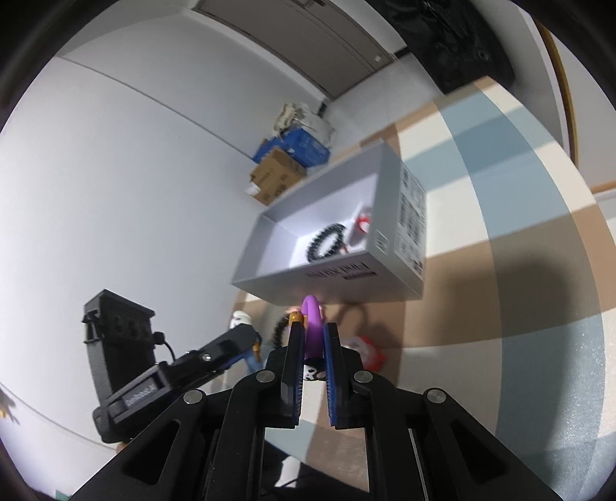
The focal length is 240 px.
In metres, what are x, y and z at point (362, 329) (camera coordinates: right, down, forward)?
(0.035, 0.046, 0.169)

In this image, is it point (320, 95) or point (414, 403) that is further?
point (320, 95)

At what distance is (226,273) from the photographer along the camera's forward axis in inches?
44.24

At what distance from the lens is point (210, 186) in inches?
44.50

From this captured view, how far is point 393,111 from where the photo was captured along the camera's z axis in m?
1.13

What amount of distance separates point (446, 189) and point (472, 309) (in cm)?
10.2

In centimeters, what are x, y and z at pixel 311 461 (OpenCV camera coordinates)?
(-0.3, 14.6, 13.6)

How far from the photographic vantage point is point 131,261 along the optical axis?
80.1 cm

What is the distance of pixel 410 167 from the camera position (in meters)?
0.21

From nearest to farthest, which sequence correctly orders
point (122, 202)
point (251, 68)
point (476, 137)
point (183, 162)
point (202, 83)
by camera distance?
point (476, 137), point (122, 202), point (183, 162), point (202, 83), point (251, 68)

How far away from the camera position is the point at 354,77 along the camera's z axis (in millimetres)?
1808

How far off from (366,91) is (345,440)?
2248mm

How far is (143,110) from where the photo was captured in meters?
0.86

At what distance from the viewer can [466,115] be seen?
0.17m

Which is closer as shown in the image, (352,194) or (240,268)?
(352,194)

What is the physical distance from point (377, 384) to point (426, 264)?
0.356 ft

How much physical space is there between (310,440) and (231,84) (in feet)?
6.72

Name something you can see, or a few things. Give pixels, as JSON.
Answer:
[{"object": "purple bracelet", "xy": [312, 315]}]
